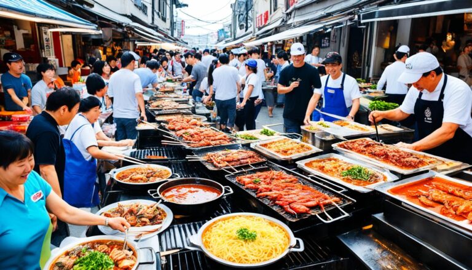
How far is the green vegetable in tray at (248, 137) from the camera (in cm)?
521.3
